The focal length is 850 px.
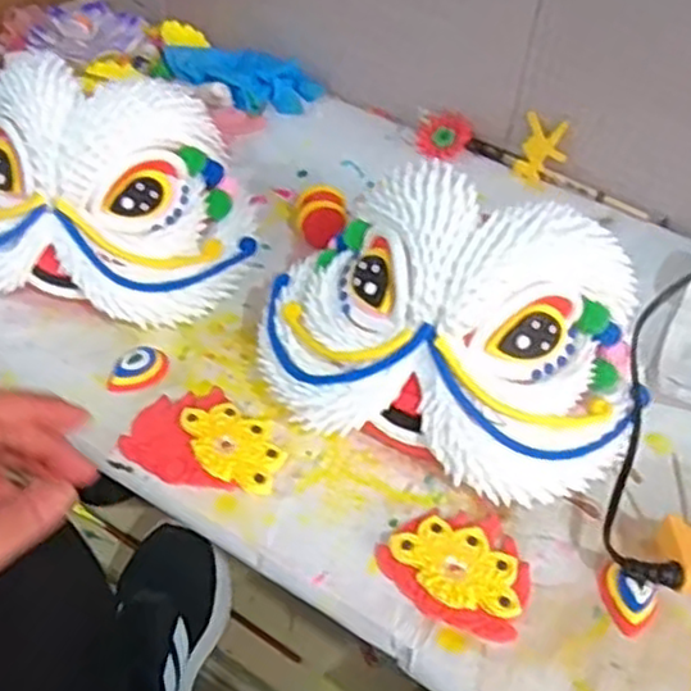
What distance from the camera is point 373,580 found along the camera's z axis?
457 mm

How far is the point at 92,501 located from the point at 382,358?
19.92 inches

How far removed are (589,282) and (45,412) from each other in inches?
11.81

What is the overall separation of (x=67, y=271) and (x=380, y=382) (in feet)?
0.745

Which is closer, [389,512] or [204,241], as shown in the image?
[389,512]

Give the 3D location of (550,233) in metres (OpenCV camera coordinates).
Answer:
(0.109, -0.060, 0.458)

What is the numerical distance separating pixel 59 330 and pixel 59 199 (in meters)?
0.092

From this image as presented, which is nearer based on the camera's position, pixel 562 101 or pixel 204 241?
pixel 204 241

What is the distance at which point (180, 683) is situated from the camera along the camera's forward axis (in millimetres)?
713

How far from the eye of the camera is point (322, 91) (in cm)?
82.3

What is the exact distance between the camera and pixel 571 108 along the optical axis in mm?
698

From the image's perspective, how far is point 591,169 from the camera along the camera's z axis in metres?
0.714

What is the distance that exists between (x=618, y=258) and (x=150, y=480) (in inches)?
11.69

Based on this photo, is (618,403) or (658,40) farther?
(658,40)

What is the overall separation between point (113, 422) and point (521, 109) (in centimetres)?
43.3

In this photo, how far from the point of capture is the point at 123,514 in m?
0.858

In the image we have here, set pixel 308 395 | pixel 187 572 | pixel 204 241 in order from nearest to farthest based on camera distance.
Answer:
pixel 308 395
pixel 204 241
pixel 187 572

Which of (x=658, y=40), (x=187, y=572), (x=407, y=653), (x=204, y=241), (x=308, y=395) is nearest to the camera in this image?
(x=407, y=653)

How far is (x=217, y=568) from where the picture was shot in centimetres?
73.7

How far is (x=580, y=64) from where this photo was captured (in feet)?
2.229

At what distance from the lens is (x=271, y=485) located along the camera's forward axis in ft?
1.609

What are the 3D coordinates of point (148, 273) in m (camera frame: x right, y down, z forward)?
(-0.133, -0.048, 0.564)

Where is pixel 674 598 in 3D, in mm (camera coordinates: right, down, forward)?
(175, 135, 464)
